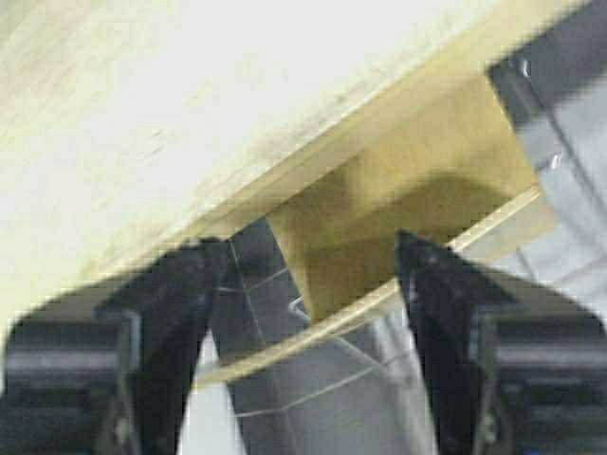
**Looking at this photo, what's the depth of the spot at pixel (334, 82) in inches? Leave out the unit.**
20.4

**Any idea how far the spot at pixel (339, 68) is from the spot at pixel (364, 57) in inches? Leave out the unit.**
1.0

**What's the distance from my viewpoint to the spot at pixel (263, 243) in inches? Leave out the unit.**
53.2

